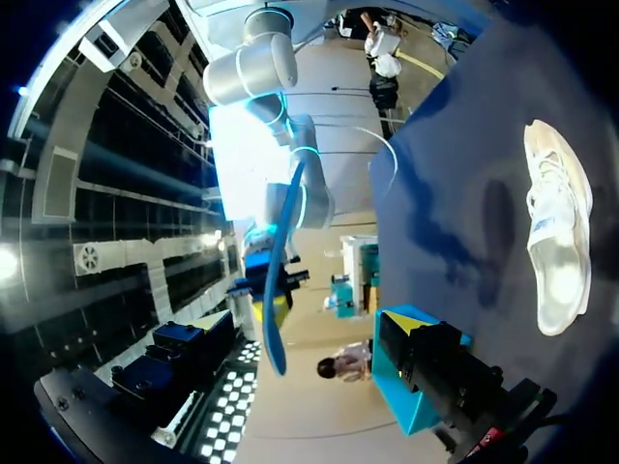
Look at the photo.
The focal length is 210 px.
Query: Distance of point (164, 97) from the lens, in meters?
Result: 3.68
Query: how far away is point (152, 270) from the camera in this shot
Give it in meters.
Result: 3.87
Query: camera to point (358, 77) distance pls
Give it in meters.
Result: 1.94
